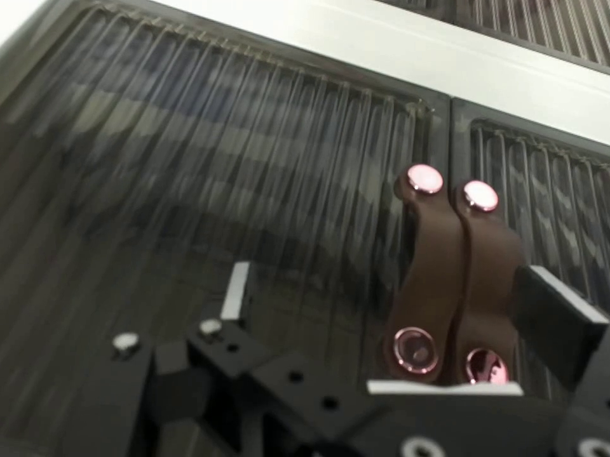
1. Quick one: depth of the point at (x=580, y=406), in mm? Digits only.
85
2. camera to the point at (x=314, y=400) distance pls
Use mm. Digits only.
85
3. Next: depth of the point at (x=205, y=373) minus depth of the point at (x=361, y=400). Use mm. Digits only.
24
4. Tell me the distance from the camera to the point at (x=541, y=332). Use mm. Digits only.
144
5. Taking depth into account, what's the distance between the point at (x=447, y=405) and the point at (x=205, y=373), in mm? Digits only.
55
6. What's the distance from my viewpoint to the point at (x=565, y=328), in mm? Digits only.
132
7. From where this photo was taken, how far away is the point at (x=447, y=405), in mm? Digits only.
94
